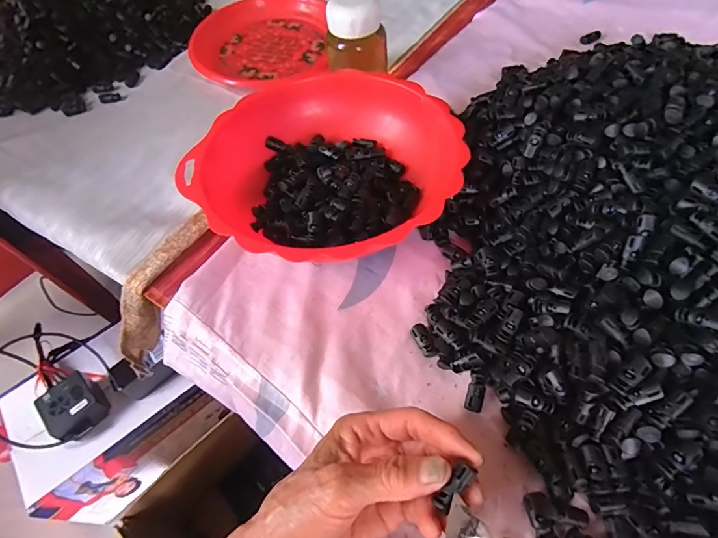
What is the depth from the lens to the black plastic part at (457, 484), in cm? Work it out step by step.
Edge pixels: (470, 465), (436, 509)
True size across the line of sight ~ 2.8 cm
Size in pixels = sqrt((470 - 436)**2 + (509 - 465)**2) = 56 px
Focal length ~ 410 px
Depth = focal length * true size / size in pixels = 410 * 2.8 / 56 = 20.5 cm
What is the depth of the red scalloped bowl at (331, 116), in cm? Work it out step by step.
Edge pixels: (175, 188), (465, 132)
True size across the line of sight ~ 29.5 cm
Size in pixels = sqrt((465 - 175)**2 + (188 - 132)**2) = 295 px
Depth = focal length * true size / size in pixels = 410 * 29.5 / 295 = 41.0 cm
